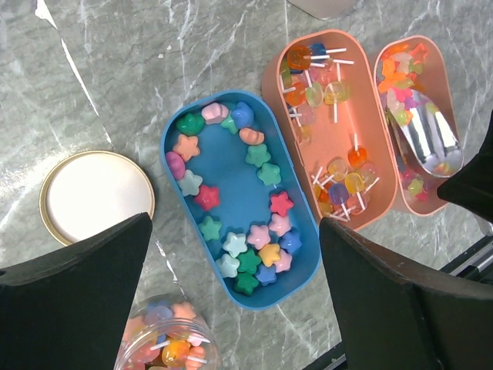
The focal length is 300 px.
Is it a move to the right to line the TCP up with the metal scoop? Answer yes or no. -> yes
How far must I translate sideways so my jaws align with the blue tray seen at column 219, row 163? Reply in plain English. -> Something like 2.0 centimeters left.
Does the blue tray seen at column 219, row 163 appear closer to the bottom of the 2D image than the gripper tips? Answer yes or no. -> No.
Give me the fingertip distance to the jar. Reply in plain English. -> Around 15.3 centimeters, I'd say.
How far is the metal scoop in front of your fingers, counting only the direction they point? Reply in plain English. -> 15.8 centimeters in the pointing direction.
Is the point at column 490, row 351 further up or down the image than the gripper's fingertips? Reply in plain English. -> The point at column 490, row 351 is further down in the image.
